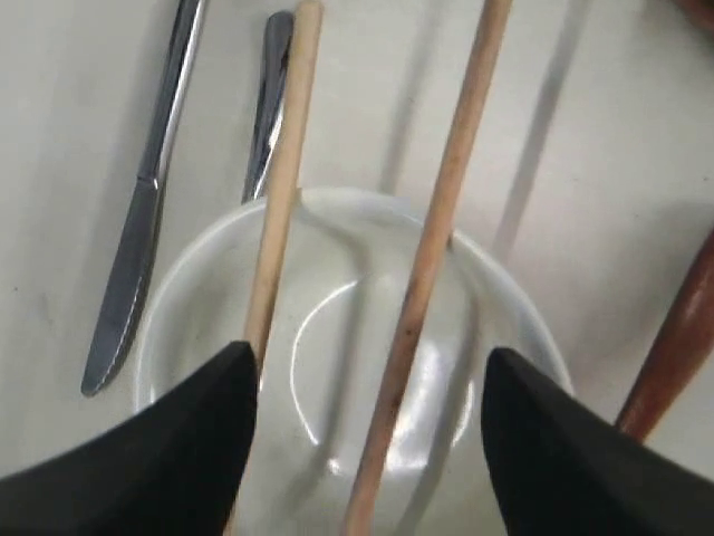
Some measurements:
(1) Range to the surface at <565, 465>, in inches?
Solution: 3.1 inches
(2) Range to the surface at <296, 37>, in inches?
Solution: 8.3 inches
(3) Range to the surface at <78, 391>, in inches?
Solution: 10.0 inches
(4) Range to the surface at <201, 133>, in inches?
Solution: 9.0 inches
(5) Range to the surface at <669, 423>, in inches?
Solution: 6.6 inches
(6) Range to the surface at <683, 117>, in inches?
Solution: 6.5 inches
